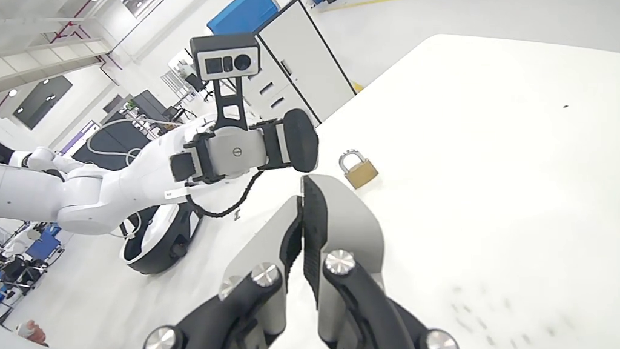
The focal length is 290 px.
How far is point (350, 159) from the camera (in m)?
0.452
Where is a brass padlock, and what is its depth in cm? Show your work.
Pixel: (363, 172)
Edge pixels: (344, 152), (367, 182)
Size in pixels = sqrt((367 - 344)^2 + (182 - 152)^2) = 38 px
True size: about 5.7 cm
Depth = focal length * true size / size in pixels = 290 * 5.7 / 38 = 43.5 cm
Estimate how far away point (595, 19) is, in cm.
139.1
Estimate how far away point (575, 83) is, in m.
0.322
